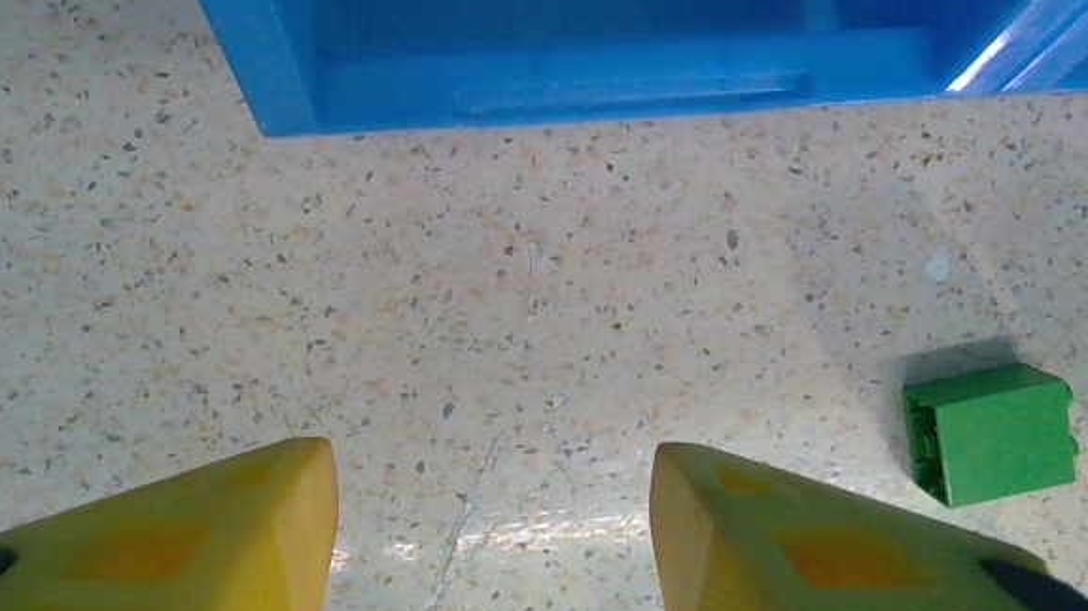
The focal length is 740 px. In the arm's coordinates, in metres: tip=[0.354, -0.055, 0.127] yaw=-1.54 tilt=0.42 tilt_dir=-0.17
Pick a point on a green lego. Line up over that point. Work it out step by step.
Green lego: pixel (988, 434)
Spot straight below the gripper: (458, 305)
Error right in the image ≈ 0.149 m
Error up in the image ≈ -0.036 m
Image right, in the arm's axes = (cos(yaw), sin(yaw)) = (cos(-1.54), sin(-1.54)) = (0.031, -1.000)
Image up, in the arm's axes = (-sin(yaw), cos(yaw)) = (1.000, 0.031)
Move = error right × image right + error up × image up = 0.149 × (0.031, -1.000) + (-0.036) × (1.000, 0.031) = (-0.031, -0.150) m
Goal = tip + move = (0.354, -0.055) + (-0.031, -0.150) = (0.323, -0.205) m
Distance to move = √((-0.031)² + (-0.150)²) = 0.153 m
Lined up before moving (within 0.02 m)? 0.153 ≥ 0.02, so no
